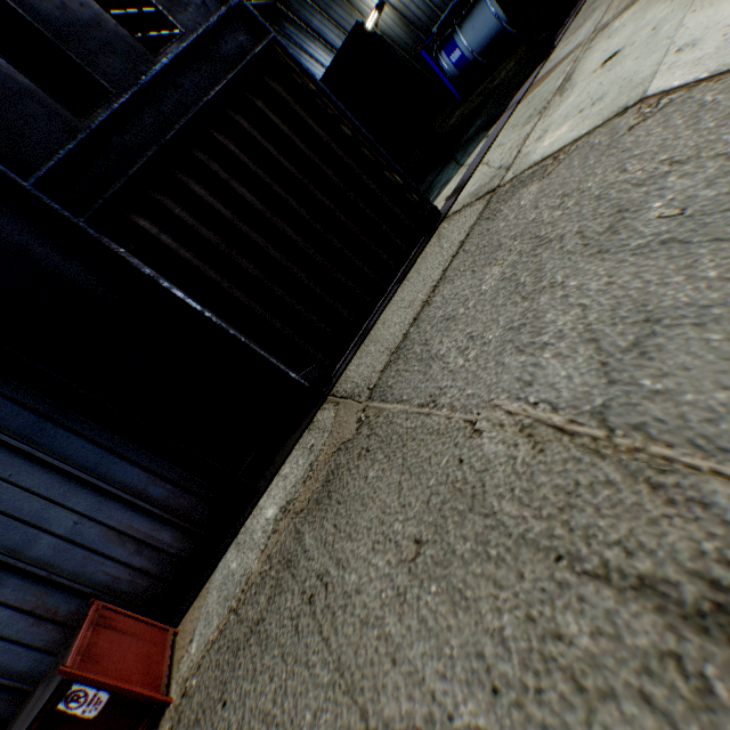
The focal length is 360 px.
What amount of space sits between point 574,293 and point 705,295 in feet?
2.89

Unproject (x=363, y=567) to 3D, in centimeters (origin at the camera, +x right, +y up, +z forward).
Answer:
(-1, -169, 305)

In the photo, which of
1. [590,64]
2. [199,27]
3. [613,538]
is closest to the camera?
[613,538]

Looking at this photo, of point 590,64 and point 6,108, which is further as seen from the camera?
point 590,64

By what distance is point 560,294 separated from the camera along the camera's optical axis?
10.8 feet

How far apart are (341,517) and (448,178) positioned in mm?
9097

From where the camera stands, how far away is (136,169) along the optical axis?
537cm

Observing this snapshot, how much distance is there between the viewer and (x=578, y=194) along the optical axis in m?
4.04

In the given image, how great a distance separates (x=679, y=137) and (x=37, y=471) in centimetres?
852

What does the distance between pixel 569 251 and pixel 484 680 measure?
3.47 metres

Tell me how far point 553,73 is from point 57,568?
12.7m

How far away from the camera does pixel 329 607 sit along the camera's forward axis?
10.1ft

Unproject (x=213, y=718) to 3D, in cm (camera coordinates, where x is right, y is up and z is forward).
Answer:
(-140, -326, 337)

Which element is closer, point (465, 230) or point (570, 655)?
point (570, 655)

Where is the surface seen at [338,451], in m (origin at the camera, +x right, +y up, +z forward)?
(-0.35, -1.13, 4.78)

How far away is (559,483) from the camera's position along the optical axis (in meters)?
2.18

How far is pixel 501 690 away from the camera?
69.7 inches

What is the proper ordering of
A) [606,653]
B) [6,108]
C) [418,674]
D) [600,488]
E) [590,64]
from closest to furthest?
[606,653]
[600,488]
[418,674]
[6,108]
[590,64]

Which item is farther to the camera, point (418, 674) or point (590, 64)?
point (590, 64)

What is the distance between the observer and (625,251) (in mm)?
3115

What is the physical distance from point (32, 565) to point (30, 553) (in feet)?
0.53

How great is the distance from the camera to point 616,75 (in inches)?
206

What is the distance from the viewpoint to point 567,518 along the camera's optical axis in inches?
79.6
